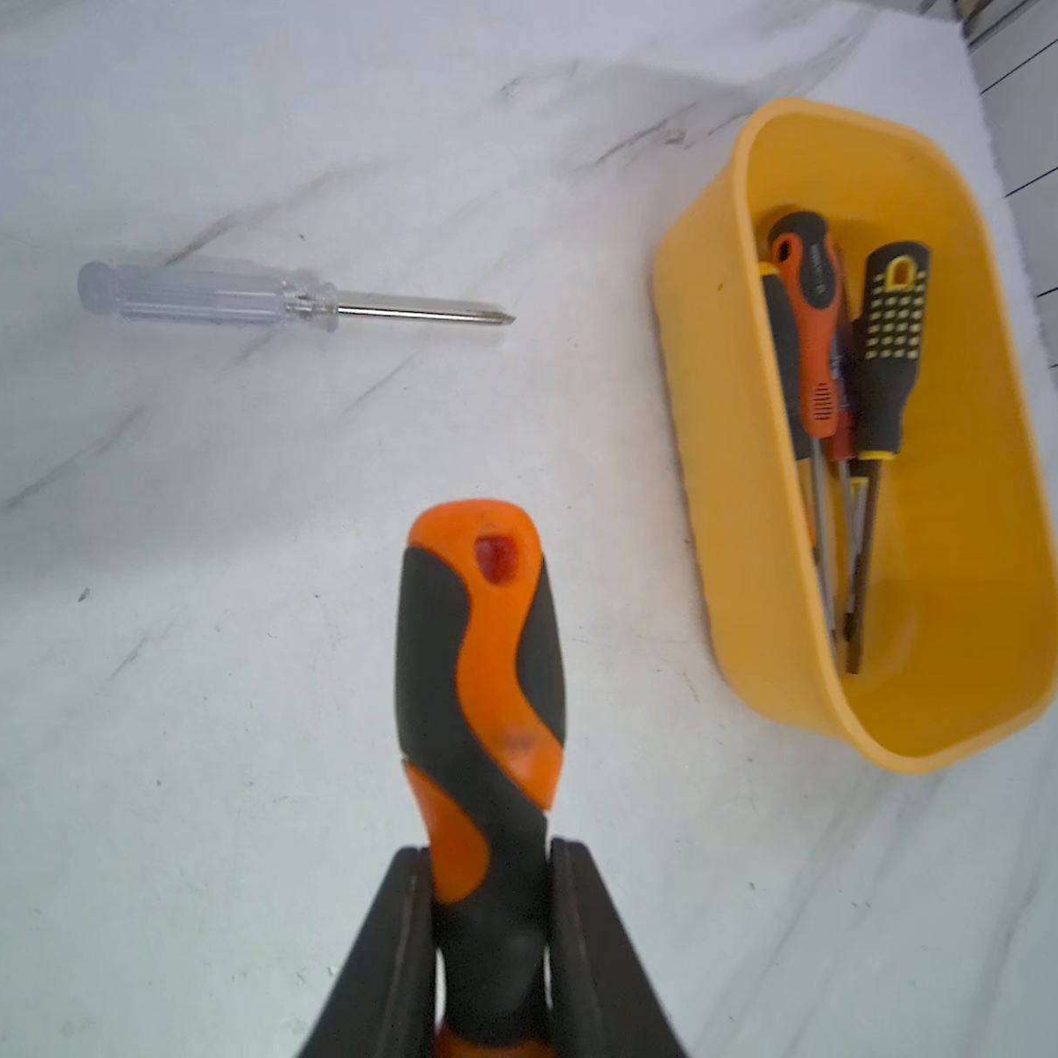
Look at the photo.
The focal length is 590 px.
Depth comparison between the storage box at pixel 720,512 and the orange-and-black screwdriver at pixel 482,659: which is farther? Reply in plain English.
Between the storage box at pixel 720,512 and the orange-and-black screwdriver at pixel 482,659, the more distant from the lens is the storage box.
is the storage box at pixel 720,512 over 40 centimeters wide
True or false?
false
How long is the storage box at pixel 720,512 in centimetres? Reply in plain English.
The physical length of the storage box at pixel 720,512 comes to roughly 23.3 centimeters.
